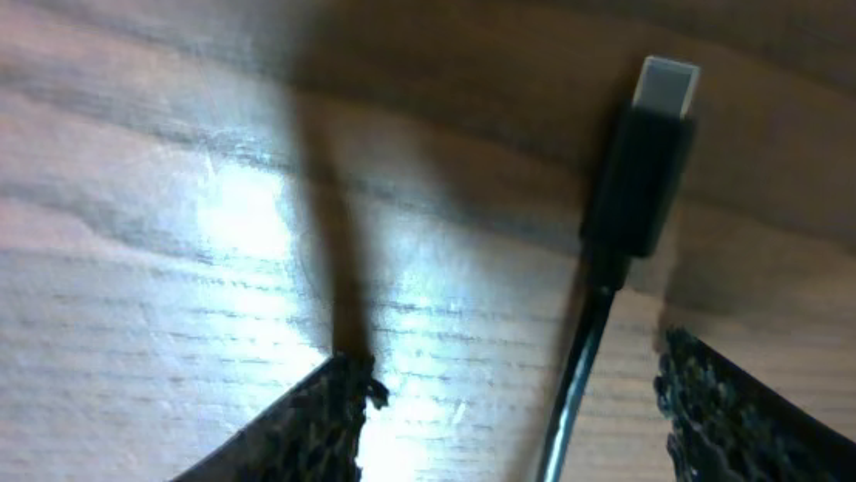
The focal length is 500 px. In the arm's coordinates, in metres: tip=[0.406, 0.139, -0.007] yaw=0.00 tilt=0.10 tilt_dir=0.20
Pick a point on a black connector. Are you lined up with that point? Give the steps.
Black connector: at (637, 186)
Where the gripper would land: (487, 374)
Error right in the image ≈ 0.024 m
Error up in the image ≈ 0.040 m
Image right, in the arm's axes = (cos(yaw), sin(yaw)) = (cos(0.00), sin(0.00)) = (1.000, 0.000)
Image up, in the arm's axes = (-sin(yaw), cos(yaw)) = (0.000, 1.000)
Move = error right · image right + error up · image up = 0.024 · (1.000, 0.000) + 0.040 · (0.000, 1.000) = (0.024, 0.040) m
New position = tip + move = (0.406, 0.139) + (0.024, 0.040) = (0.430, 0.179) m
Distance to move = √(0.024² + 0.040²) = 0.047 m
Lined up (within 0.02 m)? 0.047 ≥ 0.02, so no
